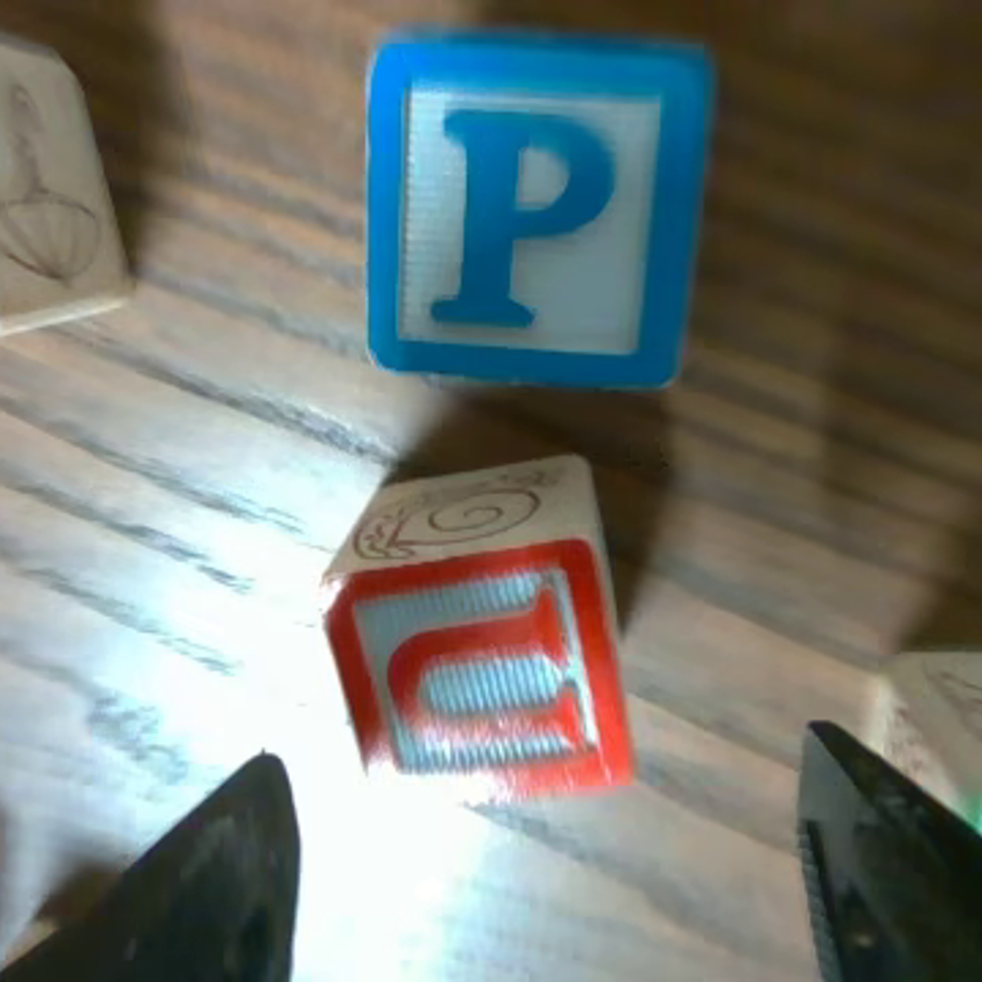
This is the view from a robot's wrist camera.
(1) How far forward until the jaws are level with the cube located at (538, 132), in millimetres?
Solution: 12 mm
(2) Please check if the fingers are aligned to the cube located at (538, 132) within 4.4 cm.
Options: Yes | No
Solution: No
